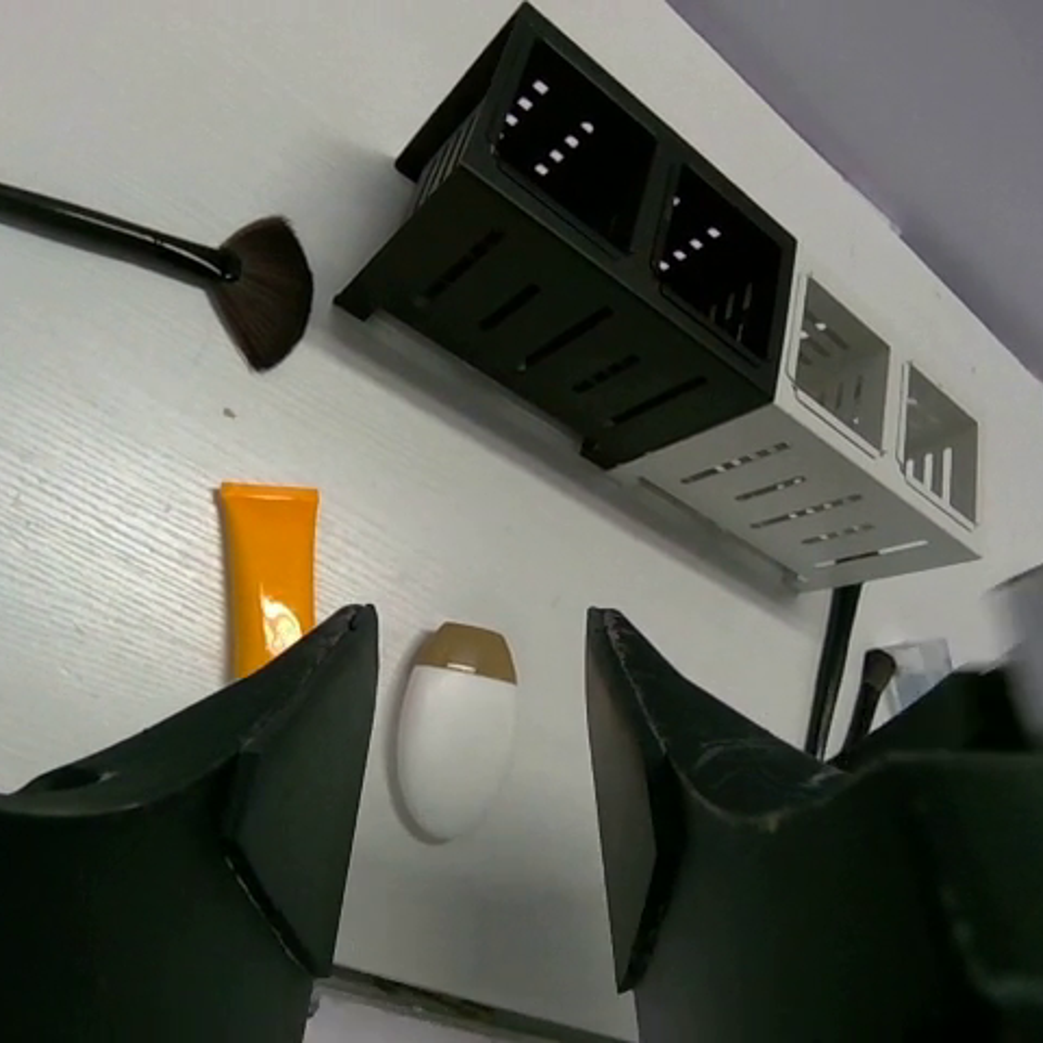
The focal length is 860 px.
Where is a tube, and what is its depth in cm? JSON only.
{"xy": [266, 576], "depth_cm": 37.7}
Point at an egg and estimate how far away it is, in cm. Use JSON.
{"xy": [450, 729], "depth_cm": 40.3}
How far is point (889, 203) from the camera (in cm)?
79.1
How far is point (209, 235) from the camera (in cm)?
40.9
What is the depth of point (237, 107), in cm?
43.2
